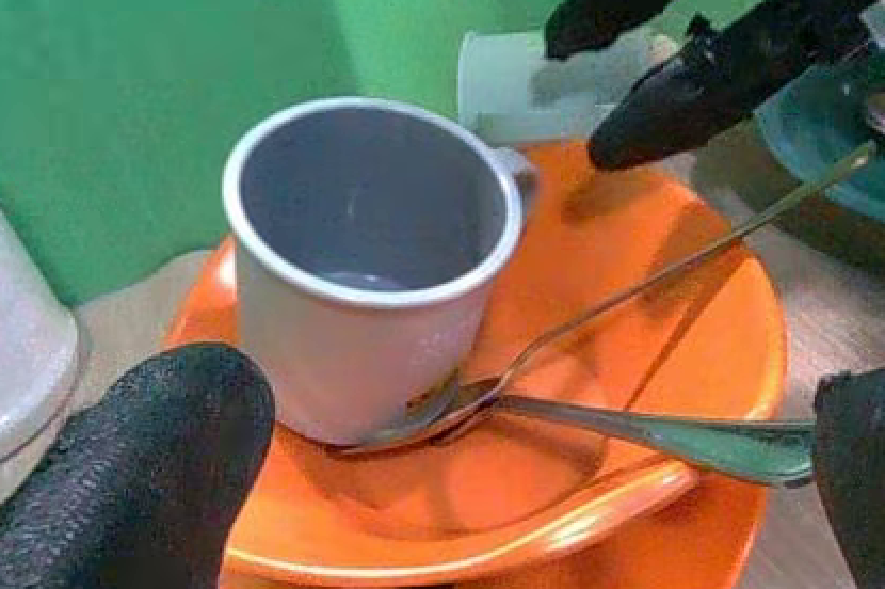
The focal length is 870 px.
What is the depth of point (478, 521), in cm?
26.3
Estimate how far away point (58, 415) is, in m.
0.353
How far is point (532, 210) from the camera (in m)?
0.303
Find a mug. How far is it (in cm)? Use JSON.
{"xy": [361, 261], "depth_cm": 29.3}
